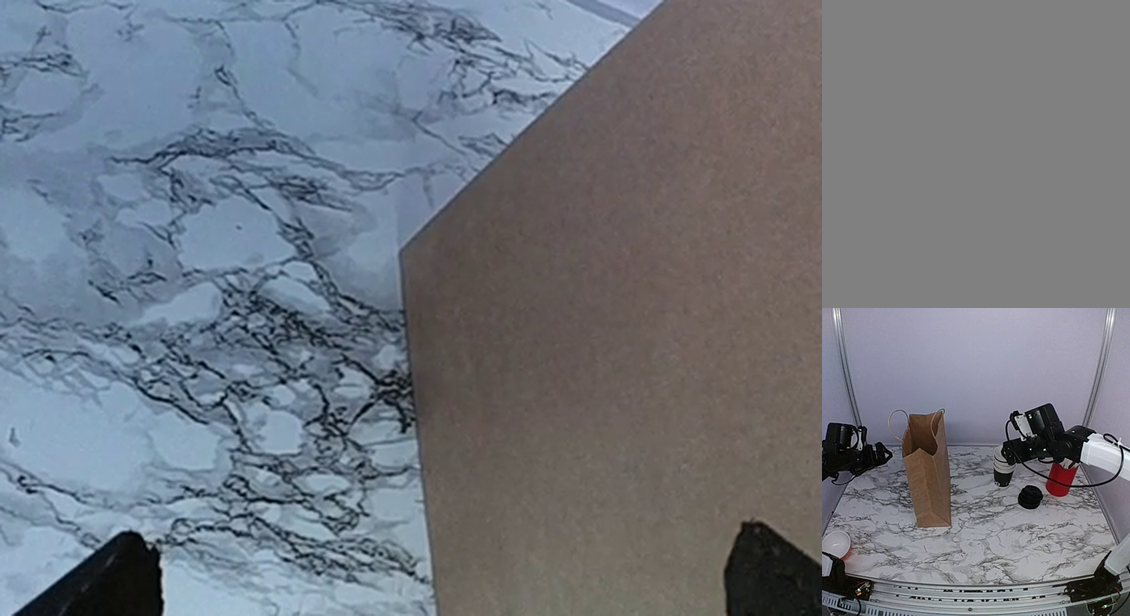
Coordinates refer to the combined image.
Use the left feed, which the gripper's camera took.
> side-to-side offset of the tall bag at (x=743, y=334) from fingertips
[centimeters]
right: 8
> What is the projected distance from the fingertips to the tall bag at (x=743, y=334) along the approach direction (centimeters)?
7
